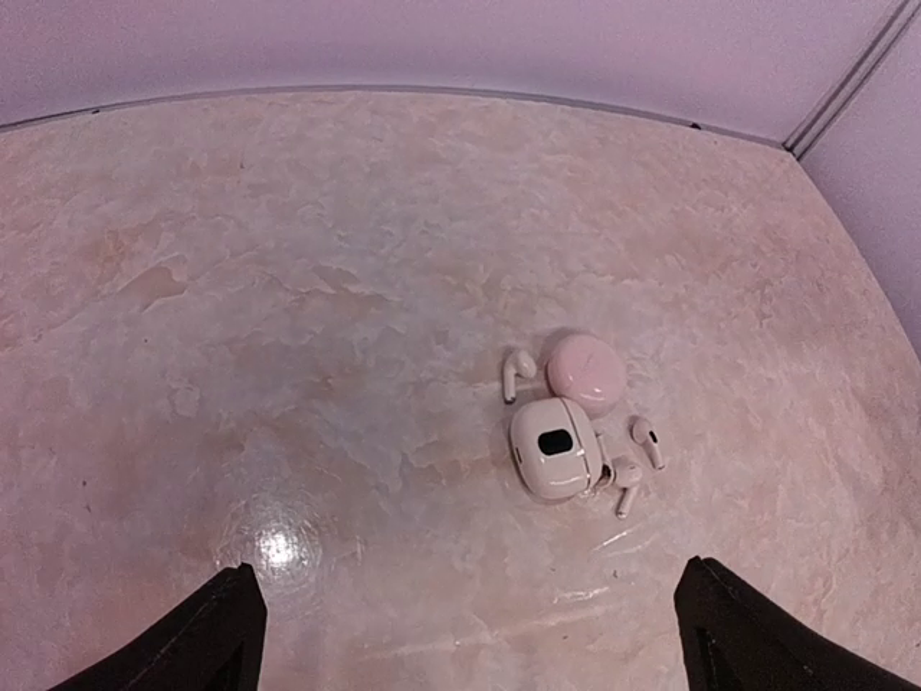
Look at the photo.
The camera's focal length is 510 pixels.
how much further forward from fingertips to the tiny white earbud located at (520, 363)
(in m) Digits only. 0.190
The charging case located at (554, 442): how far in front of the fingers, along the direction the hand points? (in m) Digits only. 0.143
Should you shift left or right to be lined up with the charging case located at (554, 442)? right
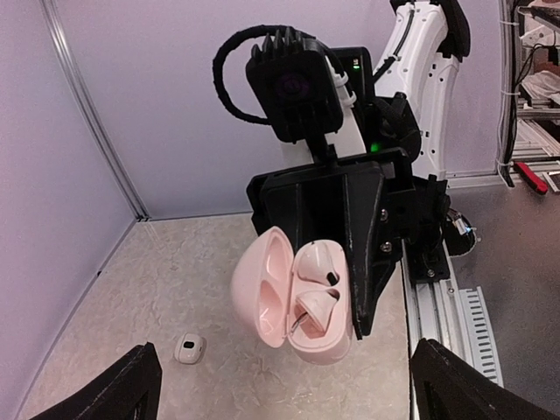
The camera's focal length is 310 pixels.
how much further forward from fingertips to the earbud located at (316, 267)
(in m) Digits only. 0.027
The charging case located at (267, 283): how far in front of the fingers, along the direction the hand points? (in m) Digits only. 0.021
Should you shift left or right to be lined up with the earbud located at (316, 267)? right
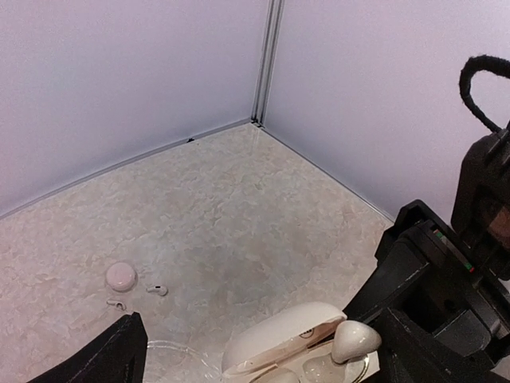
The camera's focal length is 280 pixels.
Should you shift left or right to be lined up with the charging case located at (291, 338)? right
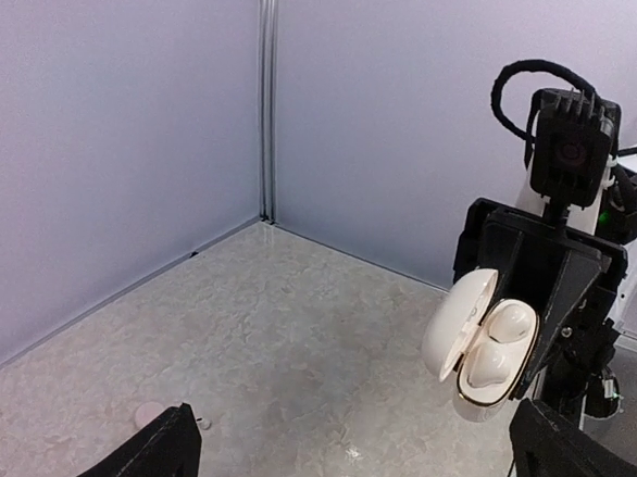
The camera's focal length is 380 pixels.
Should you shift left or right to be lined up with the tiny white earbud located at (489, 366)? right
